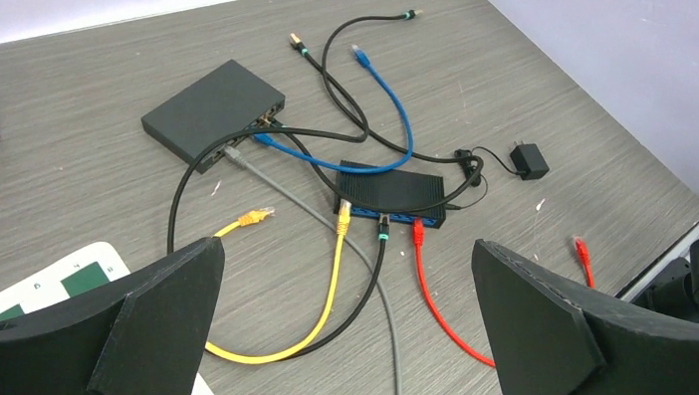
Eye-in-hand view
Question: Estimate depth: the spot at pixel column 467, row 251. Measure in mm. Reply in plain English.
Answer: The spot at pixel column 467, row 251 appears at a camera distance of 552 millimetres.

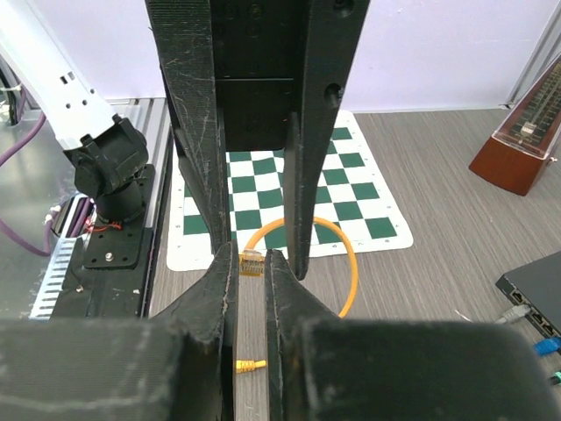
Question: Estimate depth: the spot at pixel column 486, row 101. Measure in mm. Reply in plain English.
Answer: The spot at pixel column 486, row 101 appears at a camera distance of 838 millimetres.

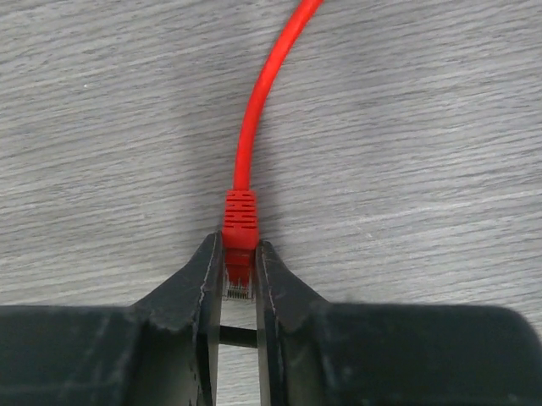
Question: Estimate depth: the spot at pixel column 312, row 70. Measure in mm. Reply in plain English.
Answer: The spot at pixel column 312, row 70 appears at a camera distance of 137 millimetres.

